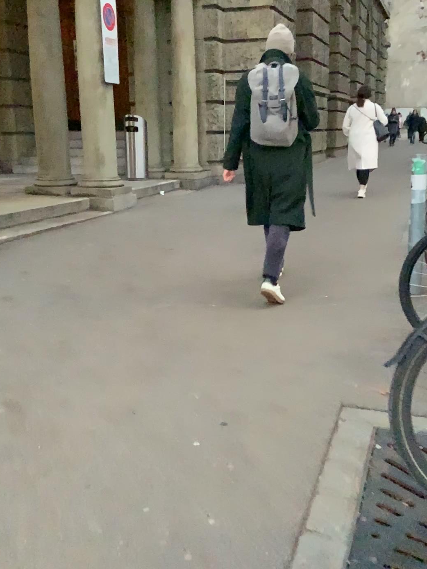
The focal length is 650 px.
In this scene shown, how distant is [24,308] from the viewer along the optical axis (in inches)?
161

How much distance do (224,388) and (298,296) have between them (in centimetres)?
153

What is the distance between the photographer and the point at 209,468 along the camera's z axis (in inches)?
90.0

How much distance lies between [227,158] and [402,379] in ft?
9.36

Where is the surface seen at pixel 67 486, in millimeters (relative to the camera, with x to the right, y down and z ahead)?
(-482, 669, 2183)

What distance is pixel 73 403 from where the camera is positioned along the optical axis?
2.79m

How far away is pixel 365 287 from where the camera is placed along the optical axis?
14.8ft

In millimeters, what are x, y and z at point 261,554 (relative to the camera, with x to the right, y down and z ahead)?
(134, 757, 1843)

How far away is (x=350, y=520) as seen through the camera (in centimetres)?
202

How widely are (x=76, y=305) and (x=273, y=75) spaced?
193 centimetres

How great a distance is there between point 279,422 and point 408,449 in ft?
2.18

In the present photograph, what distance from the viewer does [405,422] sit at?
203 centimetres

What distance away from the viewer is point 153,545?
1.89m

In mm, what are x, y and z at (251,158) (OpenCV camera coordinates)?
(256, -839, 4312)

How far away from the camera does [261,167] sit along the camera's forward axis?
14.1ft

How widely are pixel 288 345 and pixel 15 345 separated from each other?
4.73 ft

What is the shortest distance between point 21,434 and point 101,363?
752 mm

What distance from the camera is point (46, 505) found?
6.84ft
